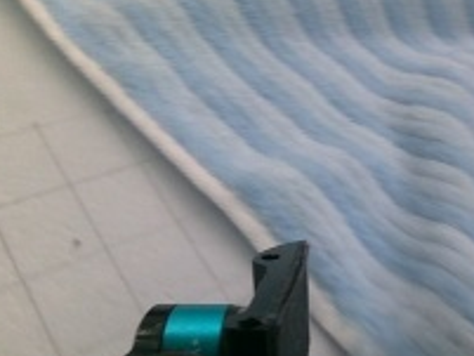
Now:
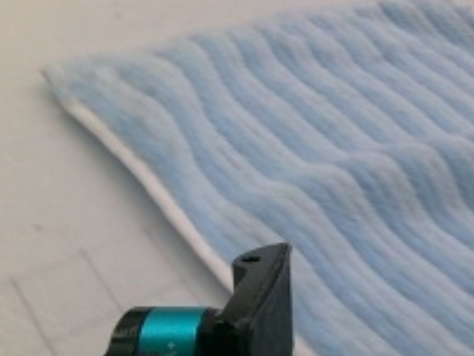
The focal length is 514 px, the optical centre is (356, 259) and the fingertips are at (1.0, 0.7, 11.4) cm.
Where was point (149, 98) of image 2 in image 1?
[118, 15]
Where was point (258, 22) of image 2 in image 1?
out of view
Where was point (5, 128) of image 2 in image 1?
out of view
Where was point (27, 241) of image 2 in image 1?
out of view
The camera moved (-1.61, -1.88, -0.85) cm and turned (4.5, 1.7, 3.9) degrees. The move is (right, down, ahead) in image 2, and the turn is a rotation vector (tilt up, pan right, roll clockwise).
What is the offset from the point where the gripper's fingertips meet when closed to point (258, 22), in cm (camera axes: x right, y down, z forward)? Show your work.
Match in image 1: out of view, so can't triangulate
Estimated depth: about 27.0 cm
Right of the camera: about -5.2 cm
Down from the camera: about -12.6 cm
From the fingertips = (right, down, depth) - fingertips = (-5.2, -12.6, 27.0) - (1.0, 0.7, 11.4) = (-6.2, -13.3, 15.6) cm
Would the fingertips close on that exact spot? no
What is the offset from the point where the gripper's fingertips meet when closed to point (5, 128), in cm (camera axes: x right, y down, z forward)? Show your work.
Match in image 1: out of view, so can't triangulate
Estimated depth: about 18.1 cm
Right of the camera: about -12.5 cm
Down from the camera: about -4.7 cm
From the fingertips = (right, down, depth) - fingertips = (-12.5, -4.7, 18.1) - (1.0, 0.7, 11.4) = (-13.5, -5.4, 6.7) cm
Would the fingertips close on that exact spot? no
